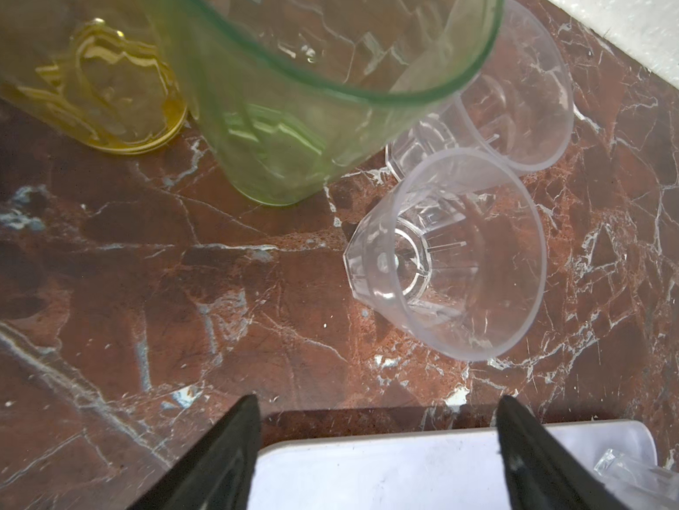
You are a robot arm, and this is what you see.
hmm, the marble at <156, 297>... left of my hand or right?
left
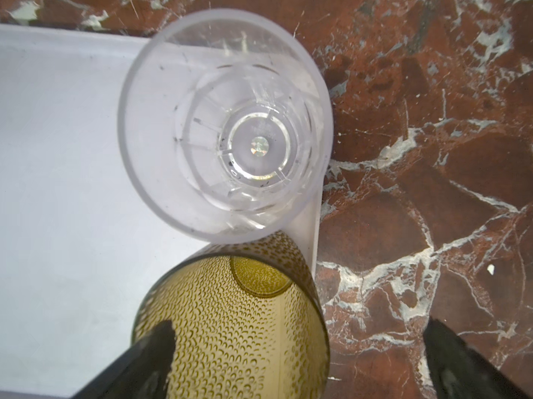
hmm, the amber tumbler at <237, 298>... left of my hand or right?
left
